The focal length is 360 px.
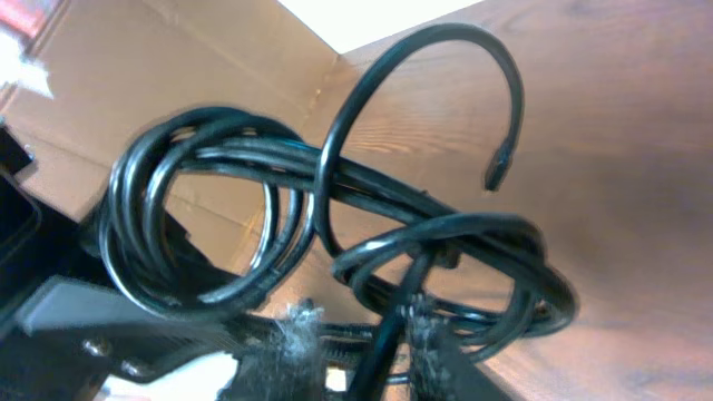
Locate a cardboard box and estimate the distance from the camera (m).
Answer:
(168, 67), 0.877 m

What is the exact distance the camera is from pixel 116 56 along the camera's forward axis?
2.666ft

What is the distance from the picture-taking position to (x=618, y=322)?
1.095 feet

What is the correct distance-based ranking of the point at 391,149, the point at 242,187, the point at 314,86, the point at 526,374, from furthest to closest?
the point at 314,86 > the point at 242,187 > the point at 391,149 > the point at 526,374

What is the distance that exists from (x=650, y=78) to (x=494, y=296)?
309mm

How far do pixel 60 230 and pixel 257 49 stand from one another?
3.121 feet

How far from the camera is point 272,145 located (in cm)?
11.2

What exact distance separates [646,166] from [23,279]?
1.639 ft

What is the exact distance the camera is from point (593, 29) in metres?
0.497

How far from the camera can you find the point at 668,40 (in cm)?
41.5

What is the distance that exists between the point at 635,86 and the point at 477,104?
0.218 meters

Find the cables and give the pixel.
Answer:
(222, 212)

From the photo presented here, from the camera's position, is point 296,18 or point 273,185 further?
point 296,18

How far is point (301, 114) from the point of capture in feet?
3.611

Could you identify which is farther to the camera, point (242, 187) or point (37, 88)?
point (242, 187)

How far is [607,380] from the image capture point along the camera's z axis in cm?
32.2

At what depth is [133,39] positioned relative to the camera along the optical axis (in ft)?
2.705

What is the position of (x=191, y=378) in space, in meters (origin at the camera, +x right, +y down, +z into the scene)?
(-0.197, 0.218, 0.436)

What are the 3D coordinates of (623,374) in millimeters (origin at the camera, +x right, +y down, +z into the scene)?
(238, 155, 316)
